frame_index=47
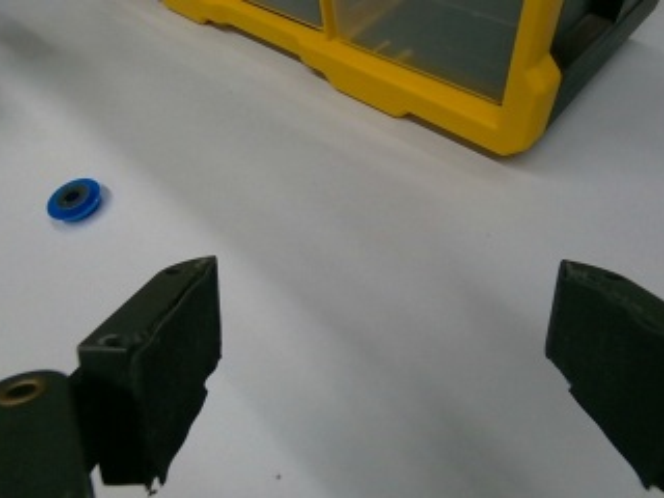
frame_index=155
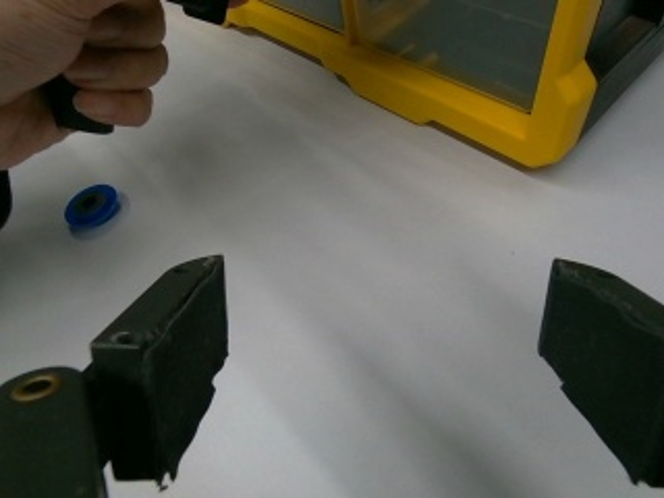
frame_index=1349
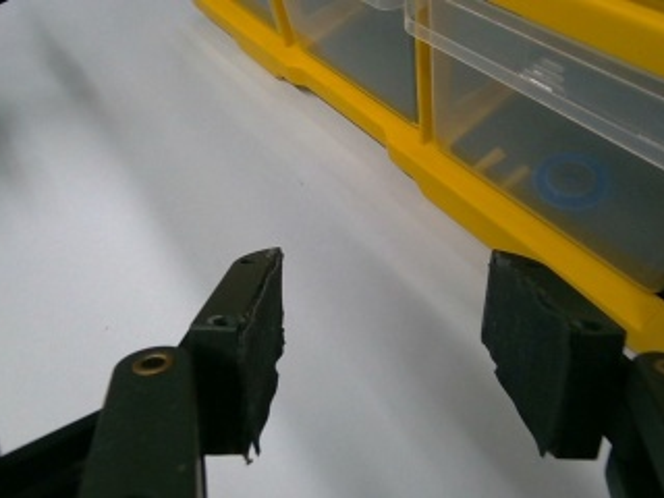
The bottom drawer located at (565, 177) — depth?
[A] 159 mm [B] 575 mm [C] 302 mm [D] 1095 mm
[A]

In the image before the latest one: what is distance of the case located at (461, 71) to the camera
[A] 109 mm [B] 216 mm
[B]

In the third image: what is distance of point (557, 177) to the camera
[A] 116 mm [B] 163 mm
[B]

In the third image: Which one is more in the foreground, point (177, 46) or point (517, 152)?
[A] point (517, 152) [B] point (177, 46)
[A]

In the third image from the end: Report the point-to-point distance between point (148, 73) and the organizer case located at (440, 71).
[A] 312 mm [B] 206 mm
[B]

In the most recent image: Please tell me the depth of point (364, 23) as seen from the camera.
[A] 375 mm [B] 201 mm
[B]

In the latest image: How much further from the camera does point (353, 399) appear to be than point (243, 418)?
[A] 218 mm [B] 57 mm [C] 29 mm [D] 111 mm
[D]

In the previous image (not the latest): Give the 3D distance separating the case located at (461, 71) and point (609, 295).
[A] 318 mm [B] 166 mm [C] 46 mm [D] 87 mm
[B]

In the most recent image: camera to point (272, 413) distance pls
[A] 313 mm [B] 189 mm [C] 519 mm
[B]

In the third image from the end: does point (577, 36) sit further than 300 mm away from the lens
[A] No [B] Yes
[A]

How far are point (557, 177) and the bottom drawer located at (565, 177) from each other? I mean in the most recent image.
4 mm

